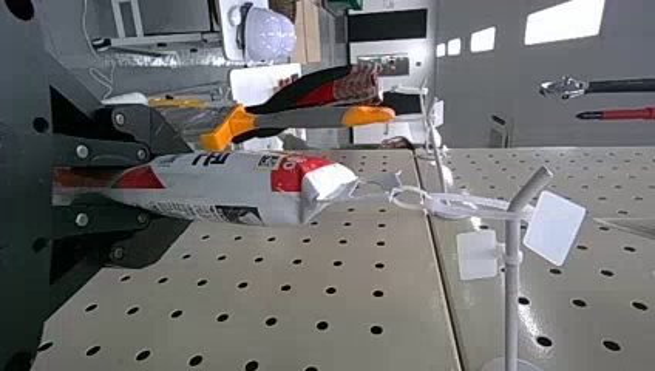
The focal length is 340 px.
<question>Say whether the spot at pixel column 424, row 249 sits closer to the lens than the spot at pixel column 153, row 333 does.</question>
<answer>no</answer>
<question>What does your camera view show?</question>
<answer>A black gripper holds a white and red package by a perforated pegboard with hooks, white tags and hanging hand tools, seen sideways in a workshop-like room.</answer>
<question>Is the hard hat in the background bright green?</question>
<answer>No, it's white or pale lavender.</answer>
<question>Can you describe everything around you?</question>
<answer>My black gripper is holding a white and red package in front of a pale pegboard full of dark holes, with a white hook and blank white tags nearby. Hand tools with orange, black and red handles hang close by. The view is turned sideways, and the background shows a room with a hard hat, a grey floor and bright lights or windows.</answer>
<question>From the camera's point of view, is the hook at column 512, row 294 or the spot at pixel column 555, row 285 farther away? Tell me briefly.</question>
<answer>the spot at pixel column 555, row 285</answer>
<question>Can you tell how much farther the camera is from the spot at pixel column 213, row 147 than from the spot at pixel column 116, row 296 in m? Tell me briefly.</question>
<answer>Around 0.056 m, I think.</answer>
